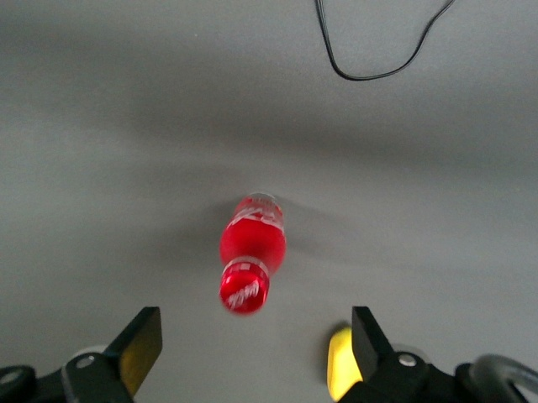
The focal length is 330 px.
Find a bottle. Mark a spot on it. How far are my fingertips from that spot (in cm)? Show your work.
Where the fingertips would meet: at (252, 312), depth ≈ 15.5 cm
Bottle: at (253, 241), depth ≈ 22.2 cm
Ahead = object depth − fingertip depth = 22.2 − 15.5 = 6.7 cm
Right of the fingertips ≈ -0.4 cm
Down from the fingertips ≈ -2.6 cm
Straight-line distance = √(ahead² + right² + down²) = √(6.7² + (-0.4)² + (-2.6)²) = 7.2 cm
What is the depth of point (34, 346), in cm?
38.7
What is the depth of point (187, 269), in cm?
36.8
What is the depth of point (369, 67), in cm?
32.7
